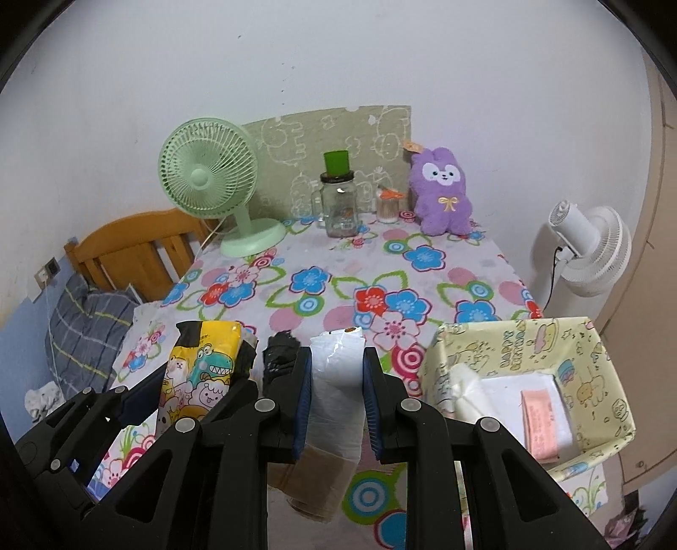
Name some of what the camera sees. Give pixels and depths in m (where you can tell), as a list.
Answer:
- white plastic-wrapped soft pack (336, 394): 0.112 m
- dark rolled cloth (276, 351): 0.288 m
- yellow patterned open box (592, 339)

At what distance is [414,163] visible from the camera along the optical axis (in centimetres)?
53.8

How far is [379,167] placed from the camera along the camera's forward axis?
595 mm

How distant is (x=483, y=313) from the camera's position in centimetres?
34.6

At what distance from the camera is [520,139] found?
0.481 m

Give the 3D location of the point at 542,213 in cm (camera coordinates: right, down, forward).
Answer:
(64.3, -23.8, 60.1)

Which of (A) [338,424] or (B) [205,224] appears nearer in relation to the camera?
(A) [338,424]

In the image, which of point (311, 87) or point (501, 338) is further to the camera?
point (311, 87)

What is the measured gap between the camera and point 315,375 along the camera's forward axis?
0.113m

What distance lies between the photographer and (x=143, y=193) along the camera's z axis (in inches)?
24.99

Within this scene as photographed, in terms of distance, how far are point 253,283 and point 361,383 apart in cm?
40.5

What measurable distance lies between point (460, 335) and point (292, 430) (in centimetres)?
19.0

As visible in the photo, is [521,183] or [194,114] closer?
[194,114]

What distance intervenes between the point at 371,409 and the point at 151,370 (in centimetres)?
40.4

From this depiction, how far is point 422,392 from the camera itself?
26.8 cm

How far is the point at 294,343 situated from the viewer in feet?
0.993

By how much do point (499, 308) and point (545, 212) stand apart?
547mm

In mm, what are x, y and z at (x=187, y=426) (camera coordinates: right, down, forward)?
(-46, 42, 63)
